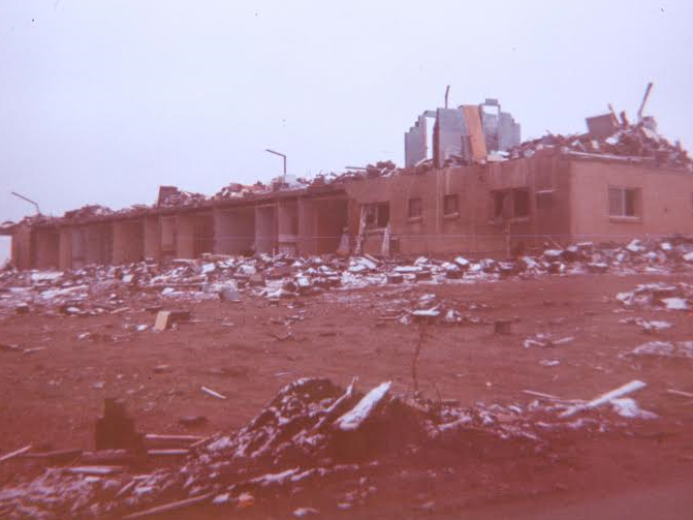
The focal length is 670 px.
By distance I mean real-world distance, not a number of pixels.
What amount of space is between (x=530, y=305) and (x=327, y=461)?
7.18 meters

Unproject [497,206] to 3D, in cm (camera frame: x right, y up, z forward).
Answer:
(398, 142, 1768)

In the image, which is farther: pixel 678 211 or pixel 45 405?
pixel 678 211

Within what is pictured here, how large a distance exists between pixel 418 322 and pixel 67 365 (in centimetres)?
466

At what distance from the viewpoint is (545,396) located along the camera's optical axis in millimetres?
5913

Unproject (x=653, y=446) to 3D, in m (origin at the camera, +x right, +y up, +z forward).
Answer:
(2.18, -1.32, 4.77)

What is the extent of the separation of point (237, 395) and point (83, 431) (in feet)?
4.71

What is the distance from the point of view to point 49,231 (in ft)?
122

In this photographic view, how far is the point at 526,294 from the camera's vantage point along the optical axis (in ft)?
38.0

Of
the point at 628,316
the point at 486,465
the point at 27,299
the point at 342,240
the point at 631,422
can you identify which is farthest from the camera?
the point at 342,240

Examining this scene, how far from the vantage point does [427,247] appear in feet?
62.5

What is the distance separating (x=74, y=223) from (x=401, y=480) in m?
33.5

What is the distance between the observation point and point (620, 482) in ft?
13.4

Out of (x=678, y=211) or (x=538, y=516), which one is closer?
(x=538, y=516)

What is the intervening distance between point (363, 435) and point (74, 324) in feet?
29.4

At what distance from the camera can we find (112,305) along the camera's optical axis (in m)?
14.2

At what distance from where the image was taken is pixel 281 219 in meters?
23.6

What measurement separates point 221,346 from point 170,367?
1193 mm

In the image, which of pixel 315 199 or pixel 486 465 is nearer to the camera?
pixel 486 465

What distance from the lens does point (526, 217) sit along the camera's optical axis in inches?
670

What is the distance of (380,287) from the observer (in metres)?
13.6

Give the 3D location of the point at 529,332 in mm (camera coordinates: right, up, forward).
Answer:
(2363, -935, 8655)

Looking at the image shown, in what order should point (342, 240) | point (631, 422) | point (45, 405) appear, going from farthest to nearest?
point (342, 240) > point (45, 405) > point (631, 422)
